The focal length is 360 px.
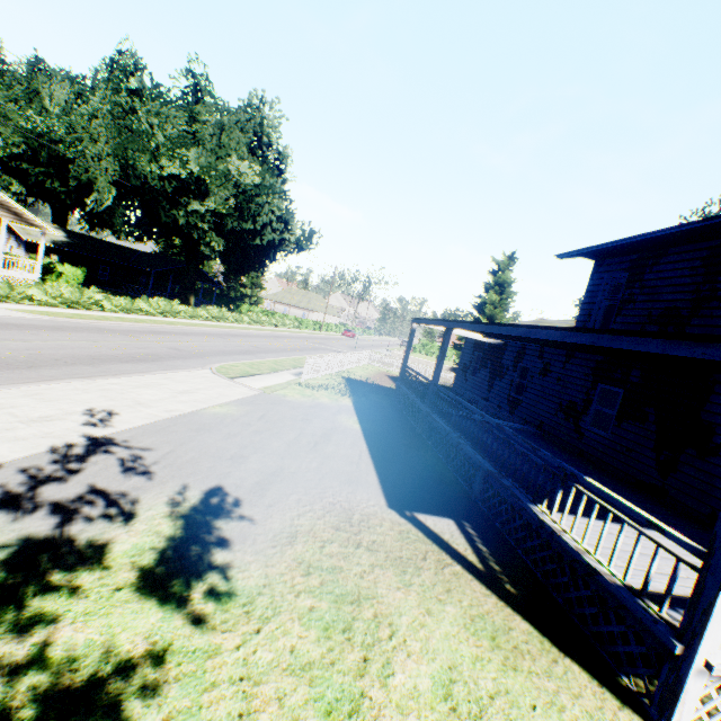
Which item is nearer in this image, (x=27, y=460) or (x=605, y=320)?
(x=27, y=460)

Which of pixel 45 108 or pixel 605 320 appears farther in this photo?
pixel 45 108

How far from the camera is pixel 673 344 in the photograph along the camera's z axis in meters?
4.77

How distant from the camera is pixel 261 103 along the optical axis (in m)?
36.6

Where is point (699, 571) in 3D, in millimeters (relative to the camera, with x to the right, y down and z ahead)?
(3703, 2311, 3943)

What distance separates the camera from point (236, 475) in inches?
284

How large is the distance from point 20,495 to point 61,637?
2778mm

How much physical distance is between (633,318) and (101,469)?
14572mm

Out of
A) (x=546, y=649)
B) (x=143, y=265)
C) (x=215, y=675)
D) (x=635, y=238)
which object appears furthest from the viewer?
(x=143, y=265)

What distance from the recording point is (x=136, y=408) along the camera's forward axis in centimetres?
930

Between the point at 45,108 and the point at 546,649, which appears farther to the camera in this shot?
the point at 45,108

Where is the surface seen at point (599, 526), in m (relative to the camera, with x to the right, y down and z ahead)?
(4.50, 3.12, 6.77)

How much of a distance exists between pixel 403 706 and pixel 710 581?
347 centimetres

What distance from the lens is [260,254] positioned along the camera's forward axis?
38.4 m

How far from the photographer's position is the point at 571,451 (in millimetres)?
12742

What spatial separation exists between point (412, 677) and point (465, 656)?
834 millimetres

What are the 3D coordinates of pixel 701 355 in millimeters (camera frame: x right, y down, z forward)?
(4151, -62, 4391)

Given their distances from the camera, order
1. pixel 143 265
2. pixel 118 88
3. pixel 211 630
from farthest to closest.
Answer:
pixel 143 265 → pixel 118 88 → pixel 211 630

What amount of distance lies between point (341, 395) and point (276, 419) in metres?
5.81

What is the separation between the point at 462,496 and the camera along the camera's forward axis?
352 inches

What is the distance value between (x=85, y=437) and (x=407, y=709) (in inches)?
287

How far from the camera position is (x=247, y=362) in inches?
744

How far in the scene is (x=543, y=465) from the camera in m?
6.81
